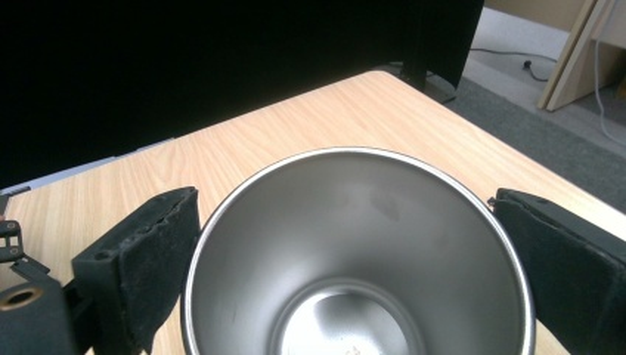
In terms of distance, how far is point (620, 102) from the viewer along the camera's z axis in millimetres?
1435

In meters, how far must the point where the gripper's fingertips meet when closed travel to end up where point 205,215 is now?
0.253

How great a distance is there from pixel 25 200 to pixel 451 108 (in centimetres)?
157.0

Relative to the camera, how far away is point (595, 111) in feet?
4.608

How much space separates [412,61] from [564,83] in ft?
2.082

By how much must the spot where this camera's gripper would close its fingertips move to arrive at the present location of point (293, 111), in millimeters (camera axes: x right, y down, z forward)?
(-36, -100, 345)

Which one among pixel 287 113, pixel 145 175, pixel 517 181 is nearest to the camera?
pixel 517 181

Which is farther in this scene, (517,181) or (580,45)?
(580,45)

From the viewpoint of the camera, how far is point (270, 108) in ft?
1.529

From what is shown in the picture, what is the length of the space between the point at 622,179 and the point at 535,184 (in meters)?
1.191

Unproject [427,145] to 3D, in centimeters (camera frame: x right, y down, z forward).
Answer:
(13.6, -3.7, 37.9)

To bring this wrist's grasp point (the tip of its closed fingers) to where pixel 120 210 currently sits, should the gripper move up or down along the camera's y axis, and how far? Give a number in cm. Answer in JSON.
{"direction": "down", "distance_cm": 3.0}

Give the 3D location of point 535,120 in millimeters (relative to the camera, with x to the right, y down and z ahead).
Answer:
(981, -249, 1403)

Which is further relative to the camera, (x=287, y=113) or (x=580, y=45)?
(x=580, y=45)

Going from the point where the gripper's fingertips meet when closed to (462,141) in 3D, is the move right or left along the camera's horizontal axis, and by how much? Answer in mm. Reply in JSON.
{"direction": "right", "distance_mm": 169}

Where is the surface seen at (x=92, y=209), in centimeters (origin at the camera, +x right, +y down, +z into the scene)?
(-24.5, 3.6, 35.5)

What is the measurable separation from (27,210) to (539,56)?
7.455ft

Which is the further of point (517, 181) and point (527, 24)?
point (527, 24)

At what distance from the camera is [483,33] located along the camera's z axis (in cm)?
209.8

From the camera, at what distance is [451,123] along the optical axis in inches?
15.91

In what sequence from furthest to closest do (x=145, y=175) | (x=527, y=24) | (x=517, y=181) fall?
(x=527, y=24) > (x=145, y=175) > (x=517, y=181)

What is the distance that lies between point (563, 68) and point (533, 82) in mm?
335

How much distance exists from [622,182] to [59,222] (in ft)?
5.155

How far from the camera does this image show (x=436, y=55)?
138.6 centimetres

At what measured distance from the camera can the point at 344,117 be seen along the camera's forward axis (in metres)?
0.434

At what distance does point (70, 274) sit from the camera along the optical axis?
0.296 metres

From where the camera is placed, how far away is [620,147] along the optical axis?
1.239 meters
